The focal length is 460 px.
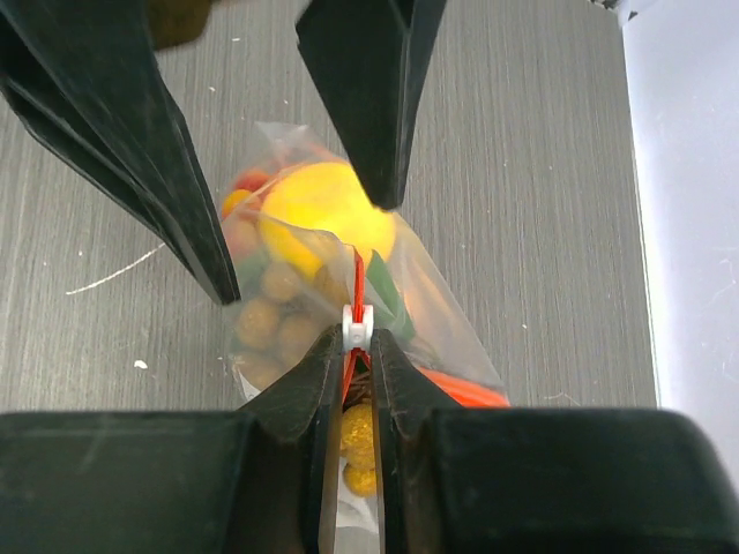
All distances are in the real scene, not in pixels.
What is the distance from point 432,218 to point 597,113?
1.069 ft

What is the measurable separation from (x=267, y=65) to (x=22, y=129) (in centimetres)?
20.4

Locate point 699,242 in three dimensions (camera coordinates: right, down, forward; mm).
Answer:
(422, -49, 563)

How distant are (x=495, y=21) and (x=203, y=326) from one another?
497mm

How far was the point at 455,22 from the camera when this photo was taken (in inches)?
20.62

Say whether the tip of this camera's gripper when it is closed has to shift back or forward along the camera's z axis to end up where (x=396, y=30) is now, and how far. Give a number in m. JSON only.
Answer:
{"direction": "back", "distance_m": 0.022}

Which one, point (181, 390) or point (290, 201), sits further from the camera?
point (181, 390)

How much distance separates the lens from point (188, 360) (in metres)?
0.351

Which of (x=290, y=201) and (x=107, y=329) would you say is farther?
(x=107, y=329)

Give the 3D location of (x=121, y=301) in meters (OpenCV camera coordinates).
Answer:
(-0.181, 0.015, 0.338)

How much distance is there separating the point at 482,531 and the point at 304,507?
39mm

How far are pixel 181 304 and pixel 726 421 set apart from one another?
0.607 m

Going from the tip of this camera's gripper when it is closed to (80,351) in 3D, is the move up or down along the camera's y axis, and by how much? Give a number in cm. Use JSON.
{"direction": "down", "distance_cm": 3.2}

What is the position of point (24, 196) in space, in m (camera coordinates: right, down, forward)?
(-0.243, -0.062, 0.323)

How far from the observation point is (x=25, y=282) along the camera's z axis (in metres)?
0.315

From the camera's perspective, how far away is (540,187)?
53.9 cm

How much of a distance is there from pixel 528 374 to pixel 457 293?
0.399 feet

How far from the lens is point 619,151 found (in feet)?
2.010

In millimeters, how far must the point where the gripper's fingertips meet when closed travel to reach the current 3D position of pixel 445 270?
326

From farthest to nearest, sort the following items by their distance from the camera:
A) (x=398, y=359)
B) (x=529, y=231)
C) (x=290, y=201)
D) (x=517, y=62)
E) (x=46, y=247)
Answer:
1. (x=517, y=62)
2. (x=529, y=231)
3. (x=46, y=247)
4. (x=290, y=201)
5. (x=398, y=359)

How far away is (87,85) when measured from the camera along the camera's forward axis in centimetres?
8.1

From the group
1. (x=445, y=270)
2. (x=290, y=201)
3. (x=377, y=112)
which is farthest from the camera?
(x=445, y=270)

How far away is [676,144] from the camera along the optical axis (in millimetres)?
597

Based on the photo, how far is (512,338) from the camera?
0.485 meters

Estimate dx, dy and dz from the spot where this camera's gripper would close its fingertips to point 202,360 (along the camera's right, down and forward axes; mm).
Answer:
(-124, 44, 206)

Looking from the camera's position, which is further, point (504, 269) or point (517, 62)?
point (517, 62)

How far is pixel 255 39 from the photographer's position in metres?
0.416
